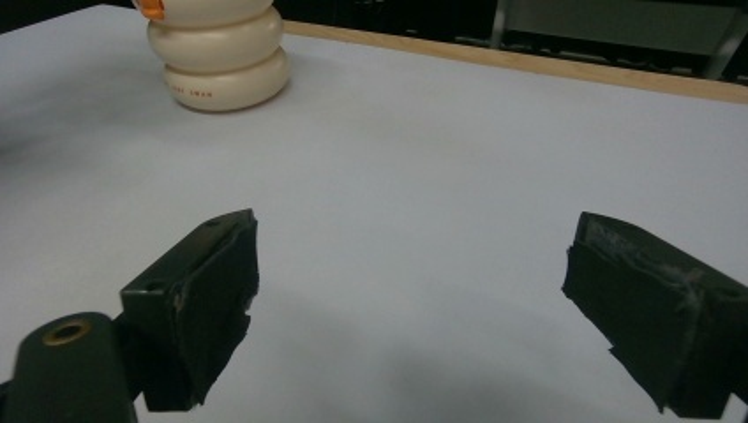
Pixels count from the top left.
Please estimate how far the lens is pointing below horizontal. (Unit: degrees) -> 43 deg
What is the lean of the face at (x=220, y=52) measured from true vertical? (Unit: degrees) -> 1 deg
